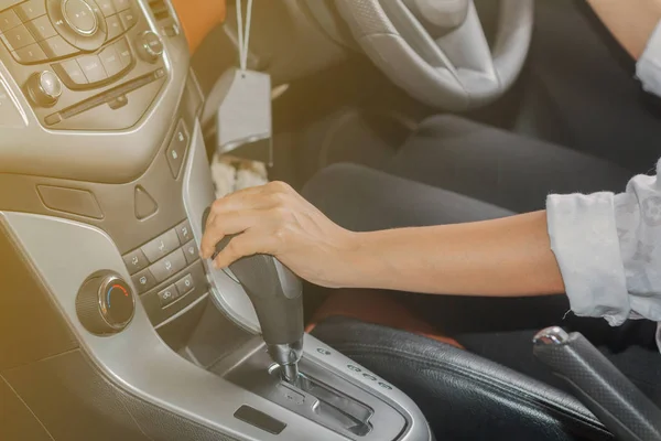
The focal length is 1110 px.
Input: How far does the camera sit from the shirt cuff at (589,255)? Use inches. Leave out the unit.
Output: 39.7
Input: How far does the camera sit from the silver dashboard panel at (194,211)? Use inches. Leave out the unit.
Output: 46.7
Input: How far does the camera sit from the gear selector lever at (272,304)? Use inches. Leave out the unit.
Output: 44.2
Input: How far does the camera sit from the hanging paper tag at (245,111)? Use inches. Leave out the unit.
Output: 52.2
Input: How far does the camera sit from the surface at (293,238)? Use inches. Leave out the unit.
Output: 43.7
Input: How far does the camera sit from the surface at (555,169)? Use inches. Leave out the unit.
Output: 60.4
